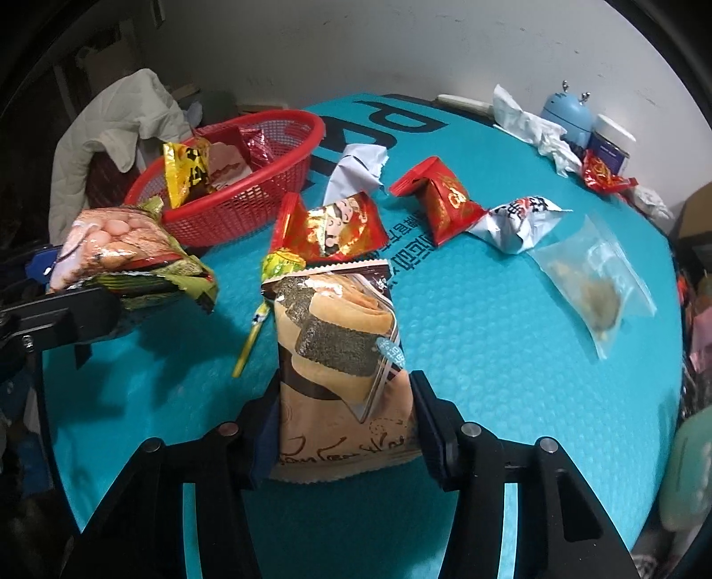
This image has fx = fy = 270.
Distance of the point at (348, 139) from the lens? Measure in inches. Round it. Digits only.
11
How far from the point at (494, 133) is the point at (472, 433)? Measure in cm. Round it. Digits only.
39
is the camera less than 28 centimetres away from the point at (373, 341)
yes
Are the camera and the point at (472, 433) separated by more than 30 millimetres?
yes
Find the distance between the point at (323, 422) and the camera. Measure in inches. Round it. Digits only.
4
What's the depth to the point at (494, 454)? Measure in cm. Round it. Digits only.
6
